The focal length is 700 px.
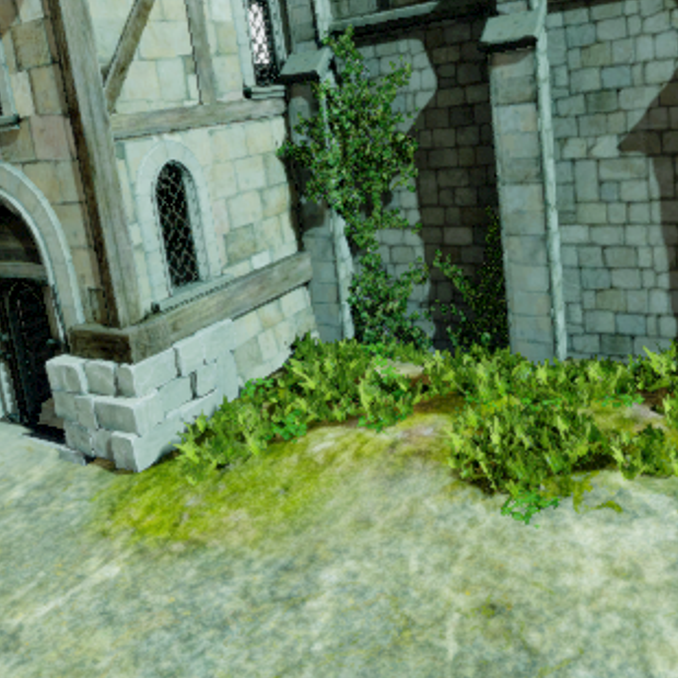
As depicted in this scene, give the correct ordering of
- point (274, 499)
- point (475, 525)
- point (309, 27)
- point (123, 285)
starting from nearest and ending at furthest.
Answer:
point (475, 525) → point (274, 499) → point (123, 285) → point (309, 27)

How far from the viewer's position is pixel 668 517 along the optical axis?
272 inches

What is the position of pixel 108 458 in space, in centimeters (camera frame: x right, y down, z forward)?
(-304, 147, 985)

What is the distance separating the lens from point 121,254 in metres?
9.21

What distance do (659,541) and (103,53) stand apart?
8.31m

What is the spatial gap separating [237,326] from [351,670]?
579cm

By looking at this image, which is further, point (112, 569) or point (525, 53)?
point (525, 53)

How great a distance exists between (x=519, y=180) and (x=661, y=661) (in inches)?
241

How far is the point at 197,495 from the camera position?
9.01 m

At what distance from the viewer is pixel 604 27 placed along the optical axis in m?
8.96

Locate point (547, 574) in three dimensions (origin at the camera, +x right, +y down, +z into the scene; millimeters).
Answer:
(1866, 2003, 6736)

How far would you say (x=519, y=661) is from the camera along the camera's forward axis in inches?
241

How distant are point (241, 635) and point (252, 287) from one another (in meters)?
5.42

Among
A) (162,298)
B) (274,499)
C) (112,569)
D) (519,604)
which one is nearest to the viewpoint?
(519,604)

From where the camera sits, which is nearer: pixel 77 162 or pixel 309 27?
pixel 77 162

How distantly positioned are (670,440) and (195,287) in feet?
21.1

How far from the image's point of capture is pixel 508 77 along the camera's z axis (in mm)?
9361

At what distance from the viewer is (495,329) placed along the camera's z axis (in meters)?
11.1

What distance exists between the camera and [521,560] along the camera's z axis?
694 centimetres

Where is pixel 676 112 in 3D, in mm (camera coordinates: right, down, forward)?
(4512, -3015, 8813)

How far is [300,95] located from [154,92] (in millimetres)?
2870

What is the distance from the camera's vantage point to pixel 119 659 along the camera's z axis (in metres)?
6.86

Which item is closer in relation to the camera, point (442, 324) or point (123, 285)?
point (123, 285)
